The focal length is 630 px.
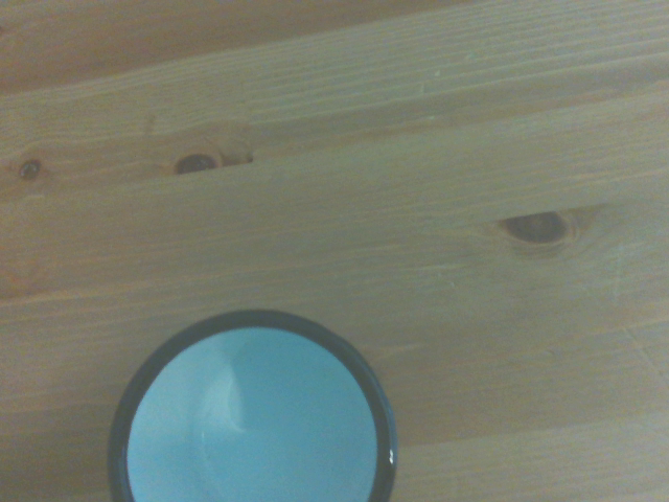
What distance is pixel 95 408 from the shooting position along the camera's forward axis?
27.7 cm

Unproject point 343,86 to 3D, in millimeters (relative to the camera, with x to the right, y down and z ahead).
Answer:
(6, -80, 295)

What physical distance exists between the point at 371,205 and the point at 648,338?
0.421 feet

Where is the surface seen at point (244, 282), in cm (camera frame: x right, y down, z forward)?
(-3.9, 1.1, 28.3)

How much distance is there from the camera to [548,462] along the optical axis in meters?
0.260

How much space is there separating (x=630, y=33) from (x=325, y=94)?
0.140 m

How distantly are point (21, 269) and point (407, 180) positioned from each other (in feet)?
0.593

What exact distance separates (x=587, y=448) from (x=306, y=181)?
0.164 meters

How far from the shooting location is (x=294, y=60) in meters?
0.299

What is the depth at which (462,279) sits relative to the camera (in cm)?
27.5

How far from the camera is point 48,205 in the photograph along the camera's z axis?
0.973 feet

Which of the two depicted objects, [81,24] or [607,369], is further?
[81,24]

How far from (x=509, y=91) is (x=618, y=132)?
51 mm

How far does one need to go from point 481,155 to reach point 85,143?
0.604 ft

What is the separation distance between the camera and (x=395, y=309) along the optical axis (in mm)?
275

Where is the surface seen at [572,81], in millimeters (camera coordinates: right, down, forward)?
(108, -80, 287)

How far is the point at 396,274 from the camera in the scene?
0.911ft

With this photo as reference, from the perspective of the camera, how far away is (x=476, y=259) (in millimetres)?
276

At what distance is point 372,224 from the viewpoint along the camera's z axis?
0.283m
